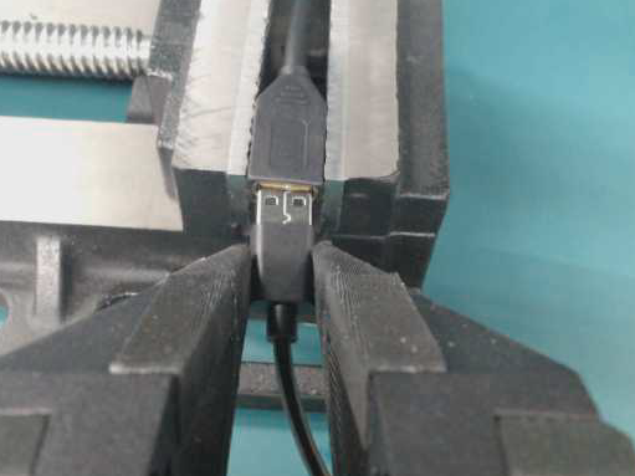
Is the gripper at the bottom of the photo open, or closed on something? The gripper is closed on a black plug.
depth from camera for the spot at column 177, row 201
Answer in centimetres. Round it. Close to 22 centimeters.
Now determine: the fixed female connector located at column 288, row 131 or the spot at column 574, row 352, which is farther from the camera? My answer is the spot at column 574, row 352.
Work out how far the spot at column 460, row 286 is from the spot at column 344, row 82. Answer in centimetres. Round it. About 8 centimeters apart.
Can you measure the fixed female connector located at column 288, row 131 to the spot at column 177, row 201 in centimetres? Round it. That's roughly 4 centimeters.
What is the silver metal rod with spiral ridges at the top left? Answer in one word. Screw
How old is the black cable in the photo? The photo can't show how old the cable is, so I can't tell.
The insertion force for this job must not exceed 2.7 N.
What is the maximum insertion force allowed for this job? 2.7 N
